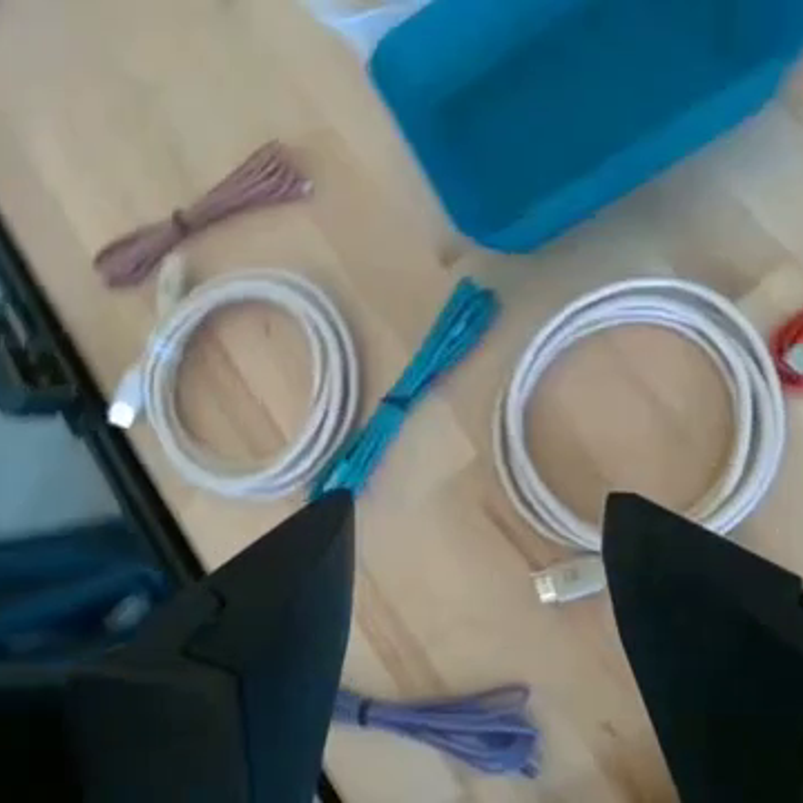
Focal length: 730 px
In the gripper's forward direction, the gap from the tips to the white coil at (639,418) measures 0.260 m.
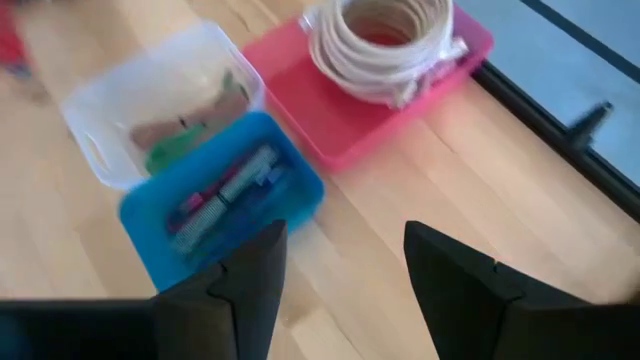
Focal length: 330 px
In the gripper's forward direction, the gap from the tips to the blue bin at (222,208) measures 0.241 m.
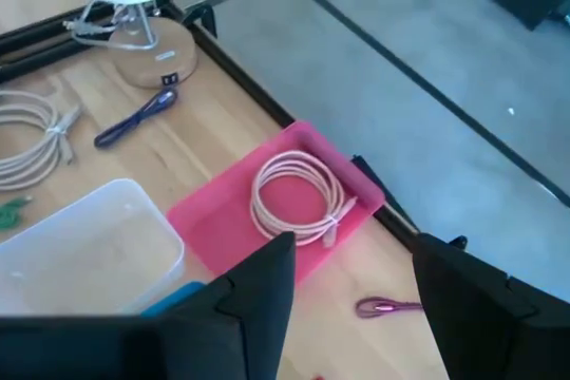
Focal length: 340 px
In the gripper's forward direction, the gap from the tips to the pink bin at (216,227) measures 0.359 m.
